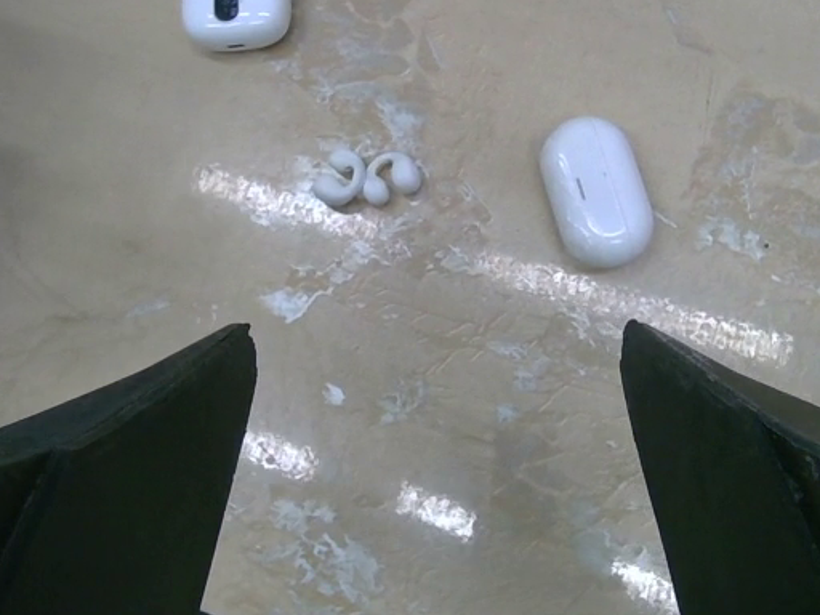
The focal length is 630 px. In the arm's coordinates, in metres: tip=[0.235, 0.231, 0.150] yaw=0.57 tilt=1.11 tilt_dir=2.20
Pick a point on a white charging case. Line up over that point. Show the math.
White charging case: at (234, 5)
Where the gripper would land: (479, 372)
Gap right in the image ~ -0.110 m
Gap up in the image ~ 0.169 m
Image right, in the arm's axes = (cos(yaw), sin(yaw)) = (cos(0.57), sin(0.57)) = (0.842, 0.540)
Image up, in the arm's axes = (-sin(yaw), cos(yaw)) = (-0.540, 0.842)
Move = gap right * image right + gap up * image up = -0.110 * (0.842, 0.540) + 0.169 * (-0.540, 0.842) = (-0.184, 0.083) m
Goal = tip + move = (0.235, 0.231) + (-0.184, 0.083) = (0.051, 0.314) m
Length of the move = sqrt((-0.184)**2 + 0.083**2) = 0.202 m
Lined up to begin with (within 0.02 m)? 0.202 >= 0.02, so no
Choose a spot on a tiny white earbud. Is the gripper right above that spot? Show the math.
Tiny white earbud: at (327, 188)
Where the gripper would land: (479, 372)
Gap right in the image ~ -0.066 m
Gap up in the image ~ 0.082 m
Image right, in the arm's axes = (cos(yaw), sin(yaw)) = (cos(0.57), sin(0.57)) = (0.842, 0.540)
Image up, in the arm's axes = (-sin(yaw), cos(yaw)) = (-0.540, 0.842)
Move = gap right * image right + gap up * image up = -0.066 * (0.842, 0.540) + 0.082 * (-0.540, 0.842) = (-0.100, 0.033) m
Goal = tip + move = (0.235, 0.231) + (-0.100, 0.033) = (0.135, 0.264) m
Length of the move = sqrt((-0.100)**2 + 0.033**2) = 0.105 m
Lined up (within 0.02 m)? 0.105 >= 0.02, so no
